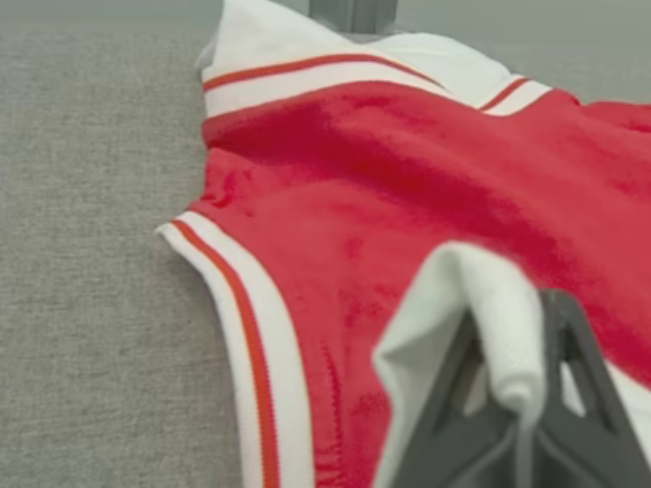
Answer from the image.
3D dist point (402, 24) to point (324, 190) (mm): 501
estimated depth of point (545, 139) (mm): 292
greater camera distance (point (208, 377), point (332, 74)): point (332, 74)
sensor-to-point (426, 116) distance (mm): 266
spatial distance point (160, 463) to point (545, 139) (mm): 181
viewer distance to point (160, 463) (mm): 194
